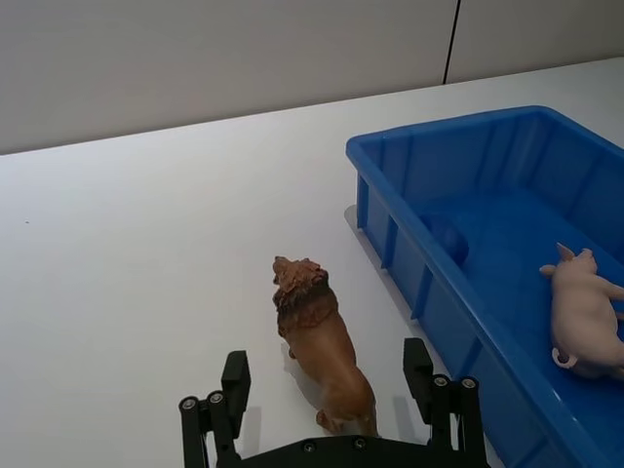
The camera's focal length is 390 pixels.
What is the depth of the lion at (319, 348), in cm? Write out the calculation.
True size ≈ 2.8 cm
Opposite edges: (293, 358), (349, 337)
Size in the image = √((349 − 293)² + (358 − 337)²) = 60 px
Depth = focal length × true size / size in the image = 390 × 2.8 / 60 = 18.2 cm
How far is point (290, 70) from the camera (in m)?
0.463
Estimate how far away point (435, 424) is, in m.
0.143
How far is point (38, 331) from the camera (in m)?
0.240
